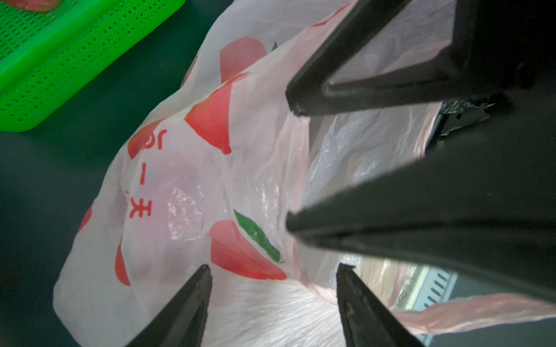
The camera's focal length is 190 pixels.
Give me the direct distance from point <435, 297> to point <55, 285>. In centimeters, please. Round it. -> I get 49 centimeters.
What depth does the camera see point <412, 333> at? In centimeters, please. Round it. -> Point <412, 333> sits about 25 centimeters away.
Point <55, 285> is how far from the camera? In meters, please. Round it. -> The camera is 0.23 meters from point <55, 285>.
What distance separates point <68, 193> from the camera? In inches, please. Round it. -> The camera is 10 inches from point <68, 193>.
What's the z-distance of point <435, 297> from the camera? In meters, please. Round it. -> Looks like 0.28 meters.
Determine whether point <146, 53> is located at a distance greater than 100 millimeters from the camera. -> Yep.
